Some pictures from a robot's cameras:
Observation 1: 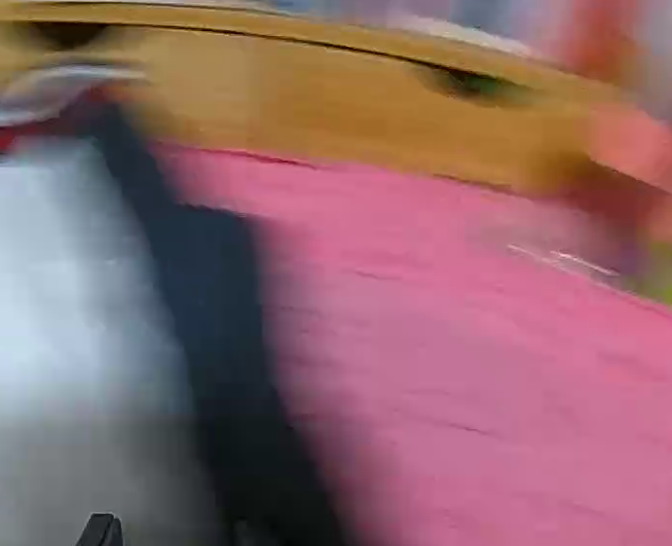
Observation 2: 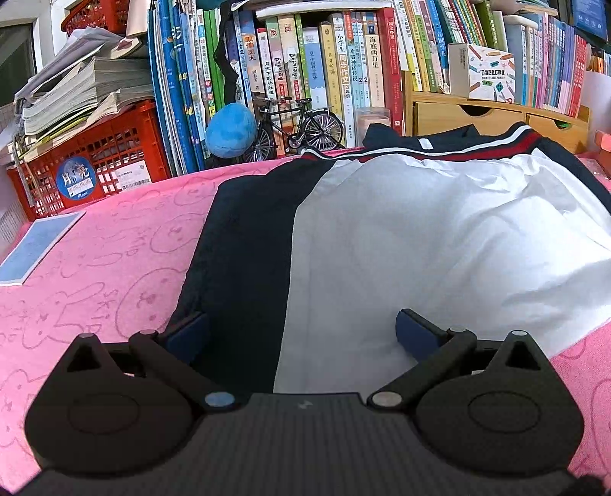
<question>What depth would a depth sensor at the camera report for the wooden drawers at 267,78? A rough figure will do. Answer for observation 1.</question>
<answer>Roughly 0.40 meters</answer>
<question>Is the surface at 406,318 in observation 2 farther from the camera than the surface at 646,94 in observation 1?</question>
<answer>No</answer>
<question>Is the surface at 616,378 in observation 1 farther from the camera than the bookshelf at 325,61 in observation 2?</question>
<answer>No</answer>
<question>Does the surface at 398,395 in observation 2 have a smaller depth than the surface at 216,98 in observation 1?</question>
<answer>Yes</answer>
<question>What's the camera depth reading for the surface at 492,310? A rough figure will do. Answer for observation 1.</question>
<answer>Roughly 0.31 meters</answer>
